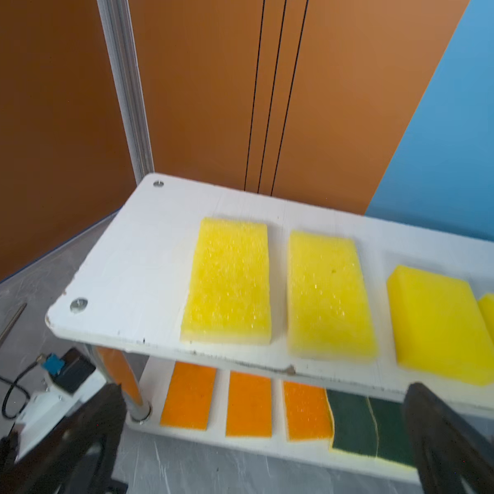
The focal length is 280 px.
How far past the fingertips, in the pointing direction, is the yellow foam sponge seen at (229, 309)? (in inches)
4.2
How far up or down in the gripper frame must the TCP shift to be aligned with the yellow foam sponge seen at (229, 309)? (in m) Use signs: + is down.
0.051
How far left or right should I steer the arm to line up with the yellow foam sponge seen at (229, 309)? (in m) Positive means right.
-0.032
